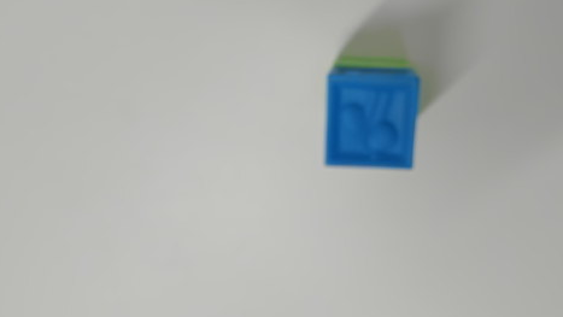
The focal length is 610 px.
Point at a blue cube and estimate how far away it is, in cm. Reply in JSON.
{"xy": [371, 101], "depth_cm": 35.6}
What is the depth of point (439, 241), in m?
0.49
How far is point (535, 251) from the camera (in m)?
0.49
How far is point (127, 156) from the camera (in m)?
0.47
